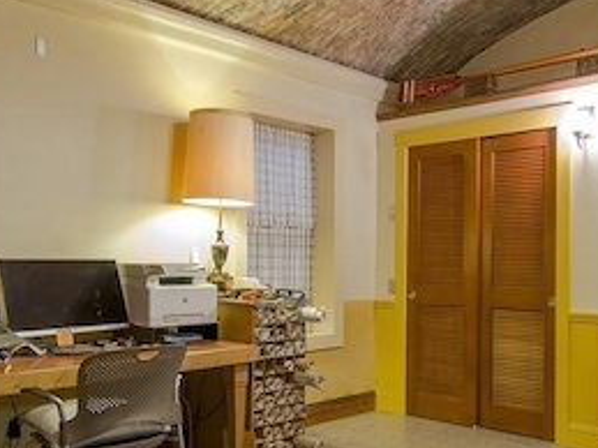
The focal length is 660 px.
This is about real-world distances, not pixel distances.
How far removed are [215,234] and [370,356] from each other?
1844mm

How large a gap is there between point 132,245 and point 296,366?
4.11 ft

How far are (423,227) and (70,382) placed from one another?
3242 millimetres

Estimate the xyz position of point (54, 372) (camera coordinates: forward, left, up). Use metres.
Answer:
(2.87, 1.06, -0.66)

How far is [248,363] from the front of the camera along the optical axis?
3719 mm

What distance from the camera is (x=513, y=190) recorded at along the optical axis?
15.7ft

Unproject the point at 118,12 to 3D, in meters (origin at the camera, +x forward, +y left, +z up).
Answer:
(4.12, 1.05, 1.22)

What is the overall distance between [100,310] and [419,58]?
352cm

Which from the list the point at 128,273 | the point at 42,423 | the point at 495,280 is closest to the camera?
the point at 42,423

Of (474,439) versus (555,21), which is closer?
(474,439)

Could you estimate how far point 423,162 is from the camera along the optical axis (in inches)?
212

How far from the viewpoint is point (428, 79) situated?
569 cm

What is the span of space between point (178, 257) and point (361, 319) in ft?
5.90

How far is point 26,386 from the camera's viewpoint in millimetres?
2775

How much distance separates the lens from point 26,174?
3.71 meters

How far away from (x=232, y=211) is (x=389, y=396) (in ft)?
6.90

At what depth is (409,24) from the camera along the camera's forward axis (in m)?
5.31

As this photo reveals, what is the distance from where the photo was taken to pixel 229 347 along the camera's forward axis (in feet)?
11.9

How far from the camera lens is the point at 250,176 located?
418 cm

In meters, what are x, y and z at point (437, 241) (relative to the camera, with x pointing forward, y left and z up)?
(5.21, -1.12, -0.16)

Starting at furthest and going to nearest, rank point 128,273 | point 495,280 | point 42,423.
point 495,280 → point 128,273 → point 42,423

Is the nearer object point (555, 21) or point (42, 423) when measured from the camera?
point (42, 423)
